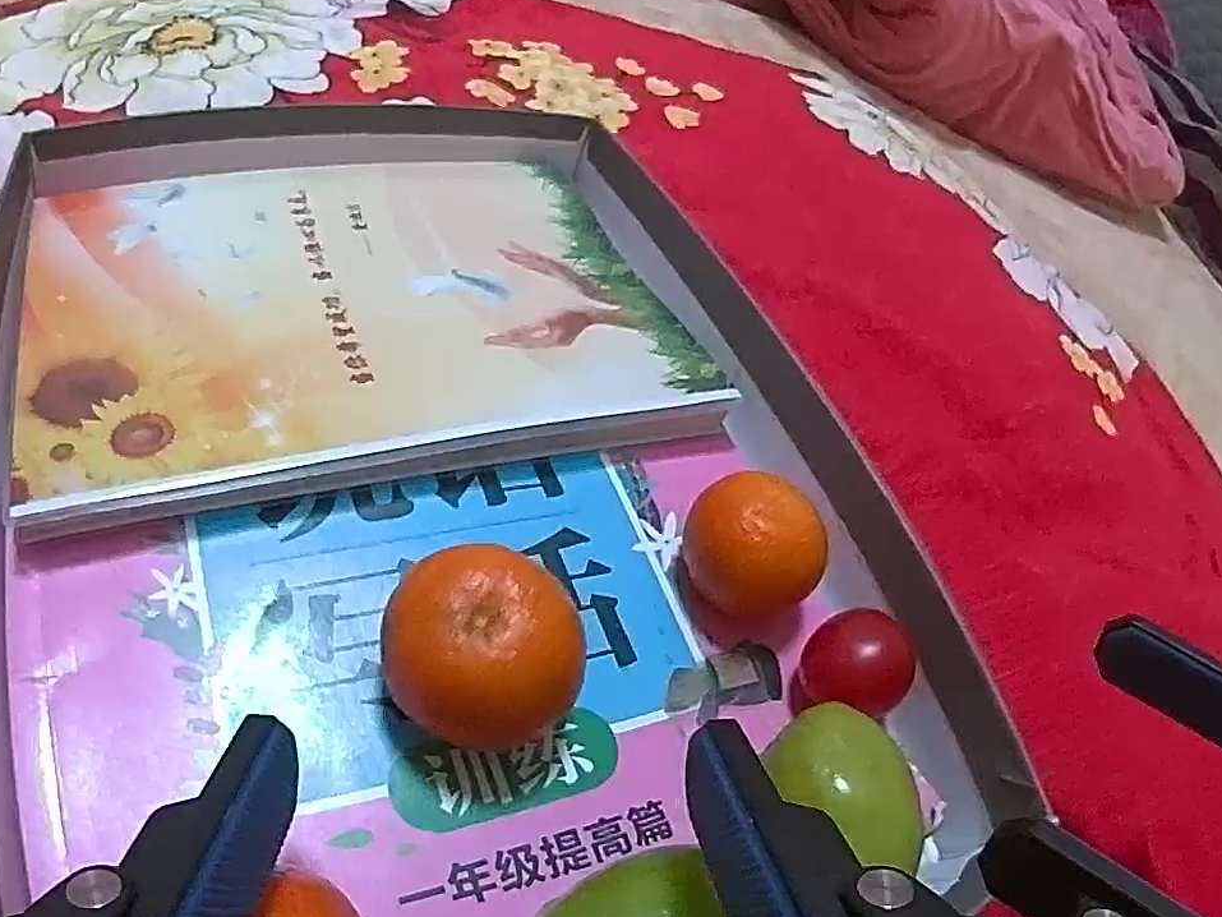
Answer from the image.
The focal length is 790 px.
Would shifting the sunflower book to the left, in the camera's view, reduce its clearance from the orange @ (483, 643)? -> no
Which way does the sunflower book travel if it's shoved outward, away from the photo's middle, right or left? -> left
Cropping away the lower part of the picture bit by bit, which of the orange @ (483, 643) or the sunflower book is the last to remain? -> the sunflower book
